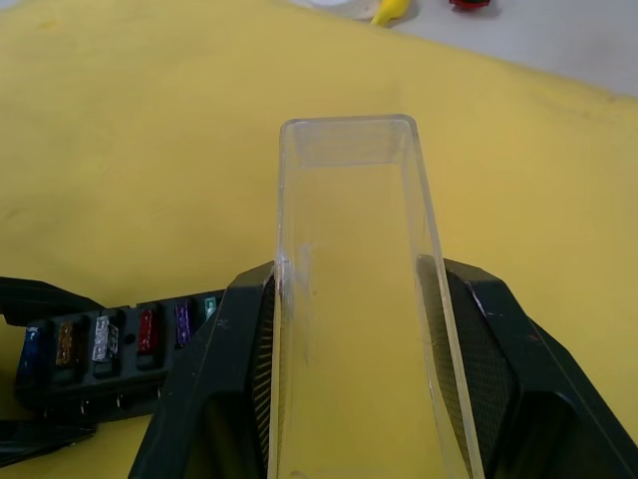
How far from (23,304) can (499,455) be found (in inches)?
8.03

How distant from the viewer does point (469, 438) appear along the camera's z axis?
6.5 centimetres

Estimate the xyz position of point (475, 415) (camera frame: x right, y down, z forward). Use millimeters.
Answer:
(28, 31, 68)

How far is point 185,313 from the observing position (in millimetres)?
171

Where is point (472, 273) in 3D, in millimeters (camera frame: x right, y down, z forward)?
(31, 7, 79)

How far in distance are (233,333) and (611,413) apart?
5.9 cm

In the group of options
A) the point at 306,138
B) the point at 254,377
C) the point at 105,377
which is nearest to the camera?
the point at 254,377

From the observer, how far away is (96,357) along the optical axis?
16.0cm

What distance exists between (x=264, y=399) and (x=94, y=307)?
0.17 meters

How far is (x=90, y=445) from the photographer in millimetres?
169

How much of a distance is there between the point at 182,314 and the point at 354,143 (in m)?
0.11

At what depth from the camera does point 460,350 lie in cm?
7.3

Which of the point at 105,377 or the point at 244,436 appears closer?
the point at 244,436

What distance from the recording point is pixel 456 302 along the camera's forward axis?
7.8cm

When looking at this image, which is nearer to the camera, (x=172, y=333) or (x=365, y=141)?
(x=365, y=141)

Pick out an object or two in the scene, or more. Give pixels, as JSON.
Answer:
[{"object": "clear cover", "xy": [354, 300]}]

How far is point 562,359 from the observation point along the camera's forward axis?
0.203ft

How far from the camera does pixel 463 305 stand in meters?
0.07
